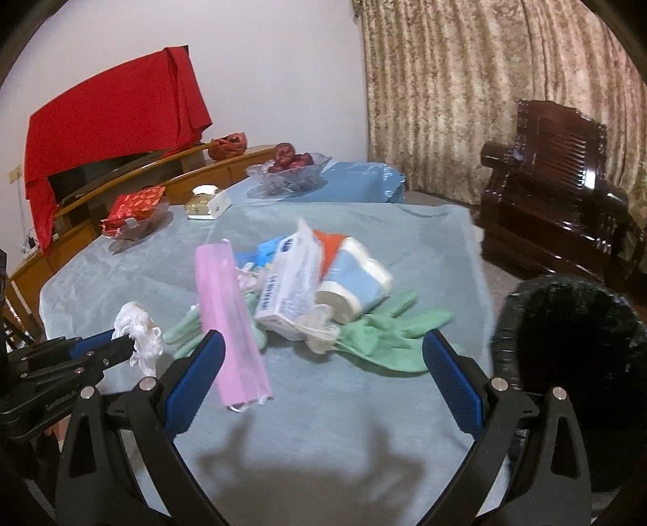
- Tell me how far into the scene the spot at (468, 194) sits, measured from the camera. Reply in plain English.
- The spot at (468, 194) sits 181.2 cm from the camera.
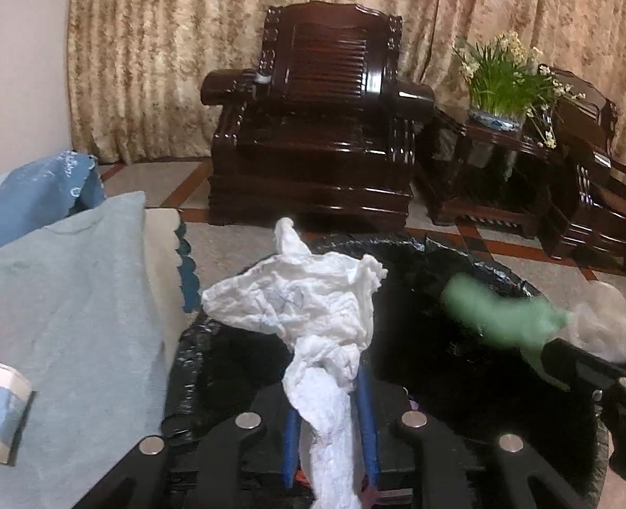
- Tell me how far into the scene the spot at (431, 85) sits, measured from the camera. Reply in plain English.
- The spot at (431, 85) sits 147.1 cm from the camera.
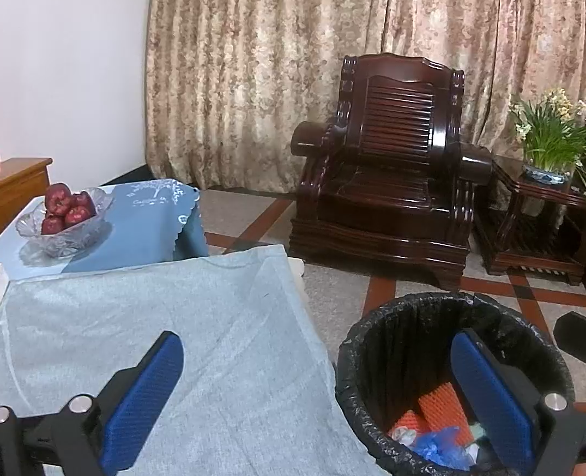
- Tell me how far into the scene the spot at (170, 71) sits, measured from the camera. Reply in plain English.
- The spot at (170, 71) sits 214.9 cm from the camera.
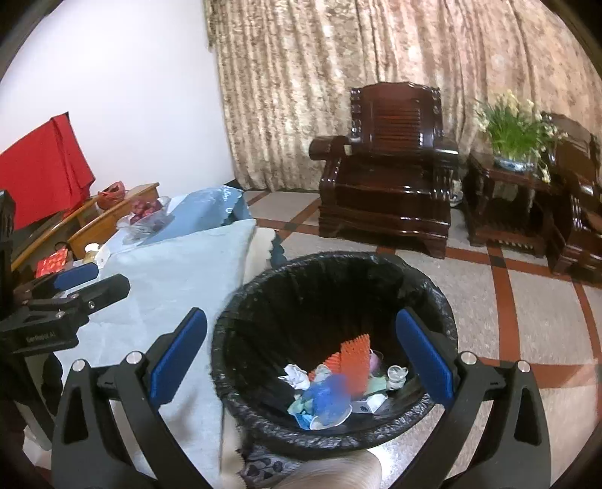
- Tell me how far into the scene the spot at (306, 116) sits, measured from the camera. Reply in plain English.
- The spot at (306, 116) sits 191.6 cm from the camera.
